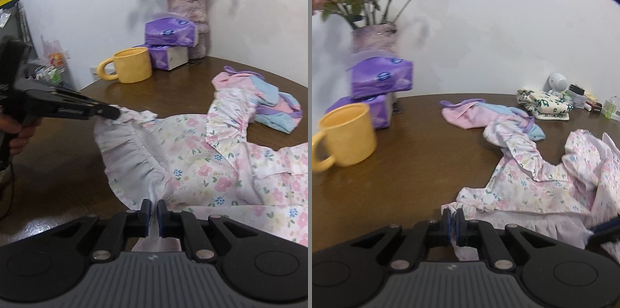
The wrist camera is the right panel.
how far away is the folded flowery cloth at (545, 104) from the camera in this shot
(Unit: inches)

Maybe 18.2 inches.

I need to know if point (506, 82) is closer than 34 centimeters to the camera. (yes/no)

No.

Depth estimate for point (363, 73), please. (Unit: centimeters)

Depth: 27.1 centimeters.

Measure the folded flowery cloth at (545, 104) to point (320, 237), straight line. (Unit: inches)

I get 22.7 inches.

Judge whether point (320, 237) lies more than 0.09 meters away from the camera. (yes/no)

Yes.

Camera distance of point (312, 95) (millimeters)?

It's about 409 millimeters away.

